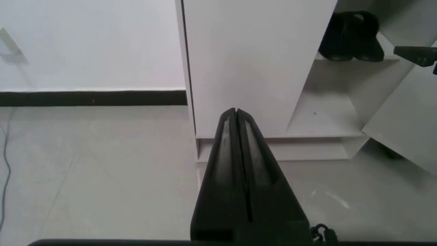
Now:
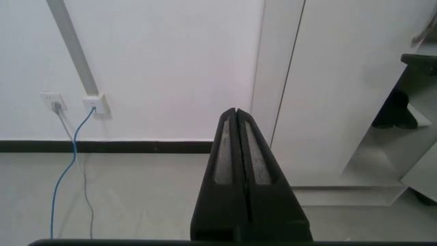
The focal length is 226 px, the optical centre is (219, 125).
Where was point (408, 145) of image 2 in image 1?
[374, 86]
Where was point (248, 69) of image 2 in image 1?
out of view
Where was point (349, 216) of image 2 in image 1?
[305, 173]
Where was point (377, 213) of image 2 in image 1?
[338, 169]
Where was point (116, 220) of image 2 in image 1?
[37, 178]
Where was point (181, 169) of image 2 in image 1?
[119, 123]
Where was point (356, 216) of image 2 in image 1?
[313, 172]
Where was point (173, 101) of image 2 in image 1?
[93, 38]
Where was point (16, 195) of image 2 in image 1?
out of view
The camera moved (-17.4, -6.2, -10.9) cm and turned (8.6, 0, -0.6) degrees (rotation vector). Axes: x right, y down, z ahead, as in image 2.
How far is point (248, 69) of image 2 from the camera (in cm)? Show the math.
In image 1: out of view, so can't triangulate
Estimated depth ≈ 64.0 cm
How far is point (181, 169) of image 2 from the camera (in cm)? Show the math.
In image 1: (119, 123)
Lens distortion: small
With the camera's turn undone = (119, 123) rotated by (-8.6, 0, 0.6) degrees = (118, 156)
Parallax in x = 118 − 181 = -63 px
Pixels from centre = 118 − 219 = -101 px
Depth = (focal length × move right − pixels from centre × move ahead) ÷ parallax = (226 × (-17.4) − (-101) × (-10.9)) ÷ (-63) = (-3932.4 − 1100.9) ÷ (-63) = -5033.3 ÷ (-63) = 79.9 cm
